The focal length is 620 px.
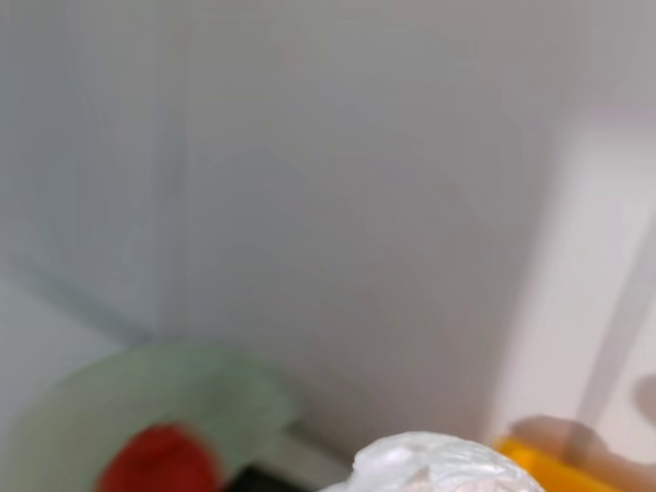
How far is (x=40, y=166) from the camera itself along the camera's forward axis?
0.735 meters

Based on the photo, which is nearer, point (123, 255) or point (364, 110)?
point (364, 110)

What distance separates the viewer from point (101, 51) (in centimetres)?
60.1

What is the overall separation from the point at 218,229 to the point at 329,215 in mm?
138

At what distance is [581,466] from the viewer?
1.379ft

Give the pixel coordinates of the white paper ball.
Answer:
(429, 465)

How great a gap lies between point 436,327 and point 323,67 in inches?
8.06

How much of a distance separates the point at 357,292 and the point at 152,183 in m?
0.253

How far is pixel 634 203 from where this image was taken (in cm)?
34.4

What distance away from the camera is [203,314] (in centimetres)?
62.8

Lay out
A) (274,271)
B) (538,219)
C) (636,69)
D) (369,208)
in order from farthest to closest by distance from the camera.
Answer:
(274,271), (369,208), (538,219), (636,69)

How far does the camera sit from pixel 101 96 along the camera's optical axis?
2.043 feet

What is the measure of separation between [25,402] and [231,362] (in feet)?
0.616

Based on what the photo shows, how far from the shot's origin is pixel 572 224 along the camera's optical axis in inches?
14.49

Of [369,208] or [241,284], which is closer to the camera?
[369,208]

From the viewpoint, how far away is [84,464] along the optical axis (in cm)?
48.2

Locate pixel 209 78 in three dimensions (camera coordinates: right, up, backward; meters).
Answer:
(-0.105, 0.142, -0.522)

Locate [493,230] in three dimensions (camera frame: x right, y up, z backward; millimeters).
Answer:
(102, 11, -400)
